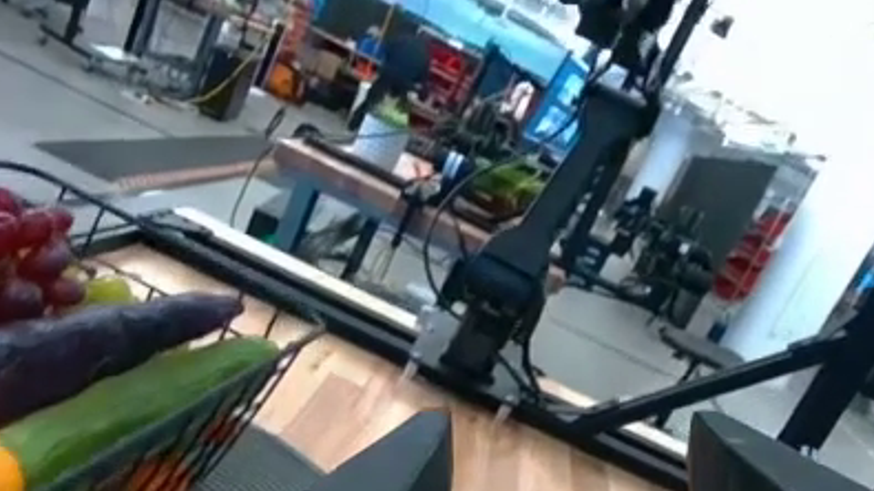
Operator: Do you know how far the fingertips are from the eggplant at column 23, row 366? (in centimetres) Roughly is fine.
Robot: 29 cm
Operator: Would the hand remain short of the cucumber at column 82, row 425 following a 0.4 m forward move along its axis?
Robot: no
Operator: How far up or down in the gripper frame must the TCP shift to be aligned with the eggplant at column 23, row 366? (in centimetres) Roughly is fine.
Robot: down: 6 cm
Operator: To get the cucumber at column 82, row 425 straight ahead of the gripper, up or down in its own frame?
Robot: down
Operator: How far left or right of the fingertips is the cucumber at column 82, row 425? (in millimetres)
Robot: left: 199 mm
